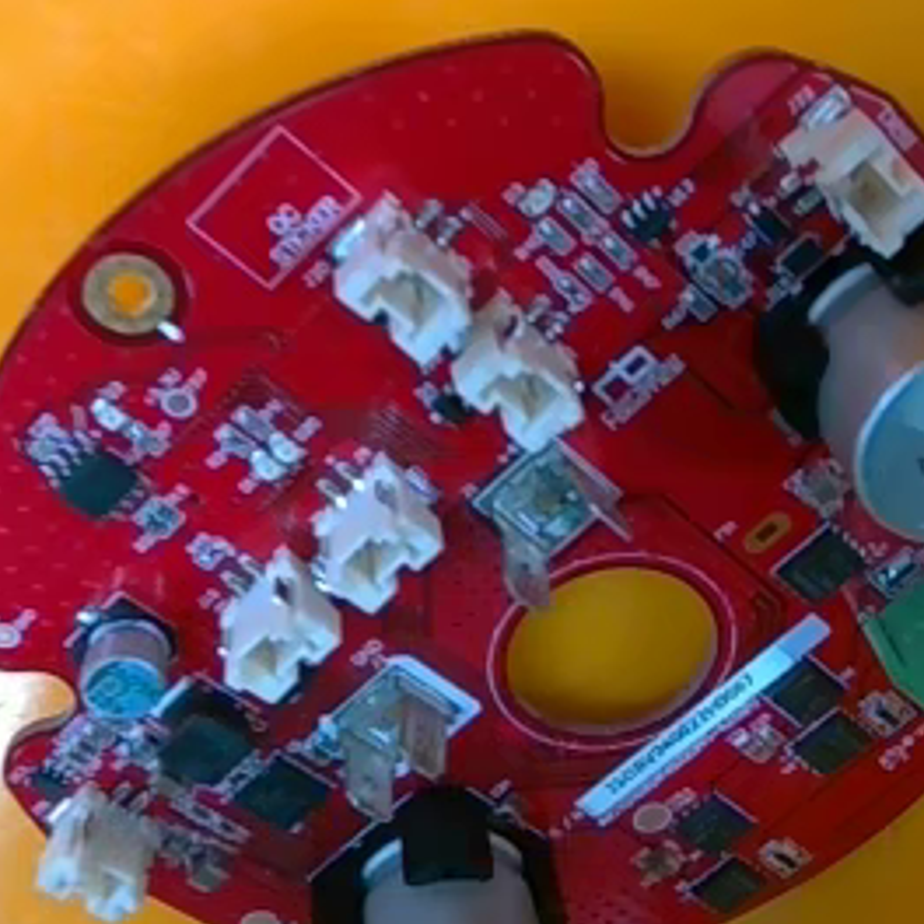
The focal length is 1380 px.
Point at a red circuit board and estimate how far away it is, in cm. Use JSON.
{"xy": [516, 162], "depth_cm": 9.3}
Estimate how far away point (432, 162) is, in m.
0.092
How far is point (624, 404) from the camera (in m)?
0.104
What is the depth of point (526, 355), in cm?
9.4
